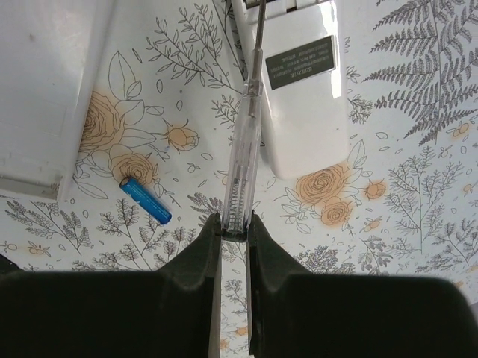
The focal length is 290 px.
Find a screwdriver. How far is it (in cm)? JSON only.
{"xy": [246, 138], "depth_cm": 12.8}
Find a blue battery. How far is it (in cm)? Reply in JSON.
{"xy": [130, 186], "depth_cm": 18.6}
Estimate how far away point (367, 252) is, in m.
0.31
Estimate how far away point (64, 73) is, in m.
0.13
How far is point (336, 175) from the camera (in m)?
0.23
